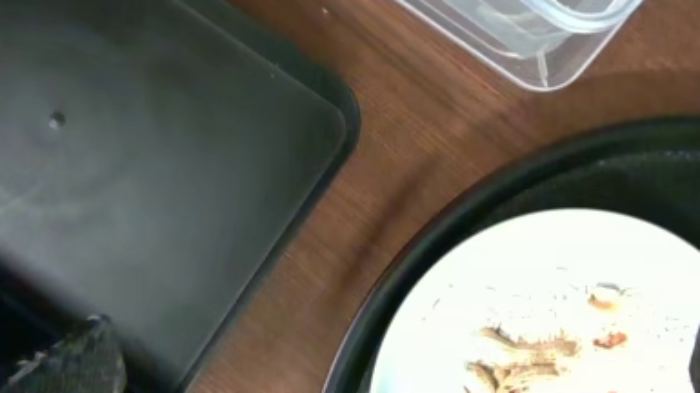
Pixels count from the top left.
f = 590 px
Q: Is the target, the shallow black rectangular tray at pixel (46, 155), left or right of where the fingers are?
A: Left.
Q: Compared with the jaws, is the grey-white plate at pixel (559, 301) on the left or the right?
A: Right.
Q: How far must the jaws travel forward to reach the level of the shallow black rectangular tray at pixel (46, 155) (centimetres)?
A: 18.7 cm.
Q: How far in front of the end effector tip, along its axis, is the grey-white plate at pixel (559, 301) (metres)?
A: 0.147 m.
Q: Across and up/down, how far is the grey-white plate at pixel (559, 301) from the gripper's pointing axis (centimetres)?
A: Right by 7.0 cm, down by 12.1 cm.
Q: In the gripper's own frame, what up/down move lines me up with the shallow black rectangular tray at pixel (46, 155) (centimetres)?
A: Down by 6.4 cm.
